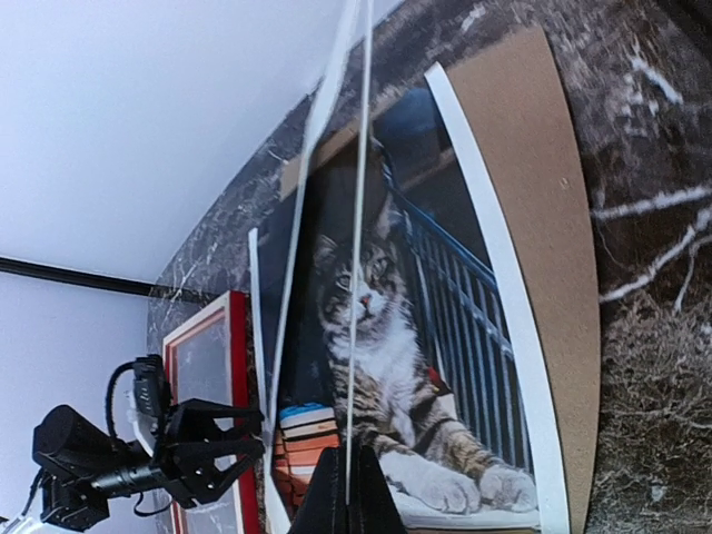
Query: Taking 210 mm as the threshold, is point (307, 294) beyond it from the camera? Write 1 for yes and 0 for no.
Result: 1
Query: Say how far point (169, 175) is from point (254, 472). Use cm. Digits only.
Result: 46.2
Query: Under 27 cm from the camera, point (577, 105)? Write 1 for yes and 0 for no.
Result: 1
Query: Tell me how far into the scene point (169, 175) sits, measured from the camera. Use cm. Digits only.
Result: 56.4
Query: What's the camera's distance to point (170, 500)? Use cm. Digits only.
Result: 62.1
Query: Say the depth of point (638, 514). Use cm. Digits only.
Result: 11.3
